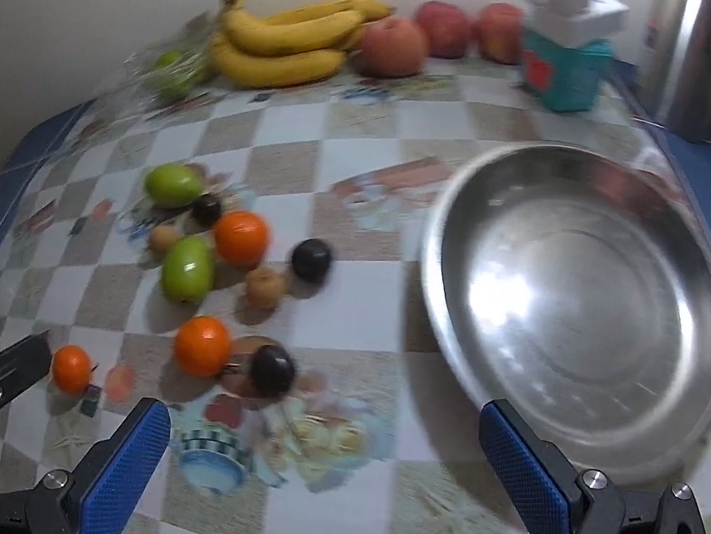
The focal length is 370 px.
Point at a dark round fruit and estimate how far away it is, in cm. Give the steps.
Position in the image: (311, 259)
Edges: (304, 280), (317, 239)
Span in pixels = √((317 - 304)² + (280 - 239)²) = 43 px
Real span ≈ 2.7 cm
Distance = focal length · real span / span in pixels = 370 · 2.7 / 43 = 23.2 cm
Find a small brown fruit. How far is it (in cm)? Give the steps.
Position in the image: (265, 286)
Edges: (265, 266), (265, 309)
Span in pixels = 309 - 266 = 43 px
Real span ≈ 2.6 cm
Distance = focal length · real span / span in pixels = 370 · 2.6 / 43 = 22.4 cm
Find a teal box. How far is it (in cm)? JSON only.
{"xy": [566, 78], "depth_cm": 23.8}
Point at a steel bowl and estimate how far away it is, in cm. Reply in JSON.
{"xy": [573, 294], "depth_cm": 19.8}
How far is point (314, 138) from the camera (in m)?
0.302
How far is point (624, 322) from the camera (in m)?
0.180
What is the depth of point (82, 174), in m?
0.368
